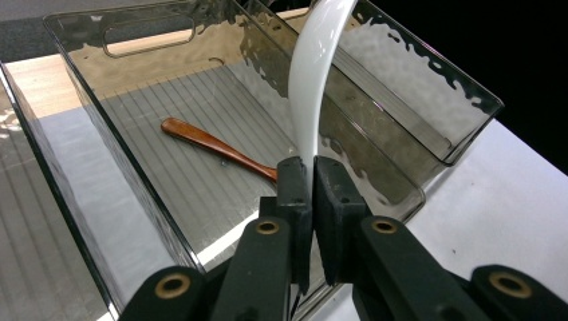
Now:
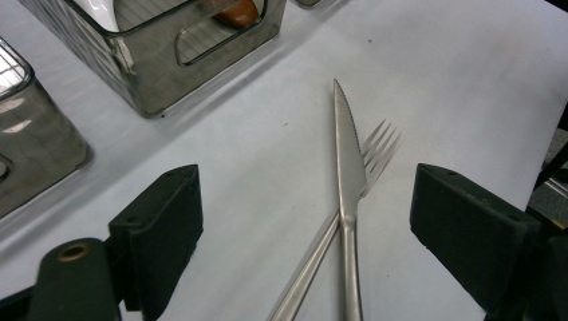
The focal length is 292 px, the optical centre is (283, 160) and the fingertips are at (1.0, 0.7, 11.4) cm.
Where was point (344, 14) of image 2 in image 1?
[428, 214]
